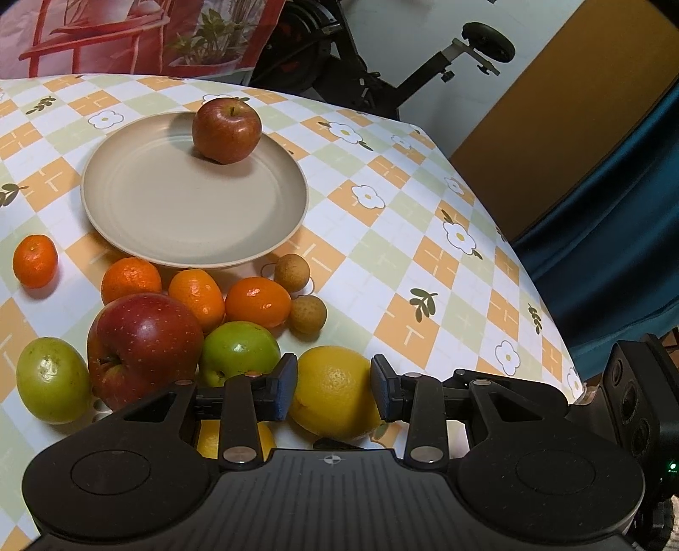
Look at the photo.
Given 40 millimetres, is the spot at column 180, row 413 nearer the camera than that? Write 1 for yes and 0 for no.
0
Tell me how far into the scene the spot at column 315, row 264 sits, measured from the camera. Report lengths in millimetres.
about 267 millimetres
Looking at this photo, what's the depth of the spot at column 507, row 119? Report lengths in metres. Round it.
about 0.66 metres
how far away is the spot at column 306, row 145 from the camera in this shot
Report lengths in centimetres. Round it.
about 36 centimetres
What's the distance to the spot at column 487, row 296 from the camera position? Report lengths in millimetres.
about 355 millimetres
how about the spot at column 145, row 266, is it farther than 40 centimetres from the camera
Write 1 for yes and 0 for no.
0
